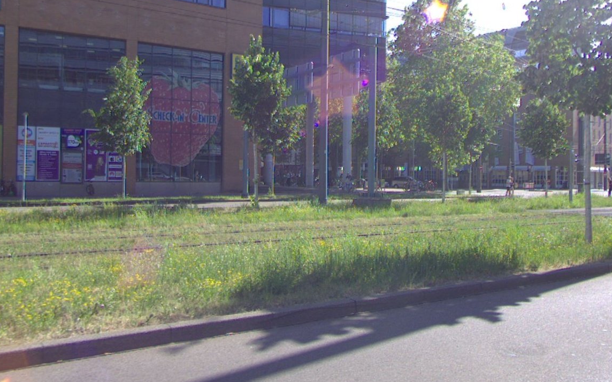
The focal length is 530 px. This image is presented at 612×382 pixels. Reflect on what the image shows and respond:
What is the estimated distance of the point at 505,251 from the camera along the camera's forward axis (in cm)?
831

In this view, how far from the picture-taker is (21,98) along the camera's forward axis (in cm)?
3238

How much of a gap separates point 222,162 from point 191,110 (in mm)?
4505

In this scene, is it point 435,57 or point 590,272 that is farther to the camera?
point 435,57

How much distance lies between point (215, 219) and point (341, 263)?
32.0 feet

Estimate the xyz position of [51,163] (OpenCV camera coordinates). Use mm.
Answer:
(-16854, -1716, 33468)

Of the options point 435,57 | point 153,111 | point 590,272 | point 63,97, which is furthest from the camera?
point 435,57

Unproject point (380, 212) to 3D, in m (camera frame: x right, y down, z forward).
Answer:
(2.77, 0.76, 20.32)

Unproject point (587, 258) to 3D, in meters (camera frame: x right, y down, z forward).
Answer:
(4.37, 1.00, 8.69)

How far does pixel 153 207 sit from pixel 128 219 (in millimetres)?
3576

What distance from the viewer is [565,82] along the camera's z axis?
412 inches

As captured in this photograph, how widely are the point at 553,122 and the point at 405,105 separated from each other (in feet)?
67.2

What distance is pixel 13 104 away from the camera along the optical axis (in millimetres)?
31973

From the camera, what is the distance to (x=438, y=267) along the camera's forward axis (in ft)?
24.0

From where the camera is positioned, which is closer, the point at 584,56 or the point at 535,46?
the point at 584,56

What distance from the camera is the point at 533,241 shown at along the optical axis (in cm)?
979

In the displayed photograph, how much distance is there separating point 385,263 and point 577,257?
3.34 metres

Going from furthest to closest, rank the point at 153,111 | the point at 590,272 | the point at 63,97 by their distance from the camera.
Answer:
the point at 153,111 → the point at 63,97 → the point at 590,272

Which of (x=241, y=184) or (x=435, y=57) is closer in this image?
(x=241, y=184)

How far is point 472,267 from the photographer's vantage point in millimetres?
7466

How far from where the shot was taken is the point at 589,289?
695 cm

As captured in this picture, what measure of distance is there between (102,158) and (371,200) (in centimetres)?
2032

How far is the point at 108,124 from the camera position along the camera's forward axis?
27529 millimetres
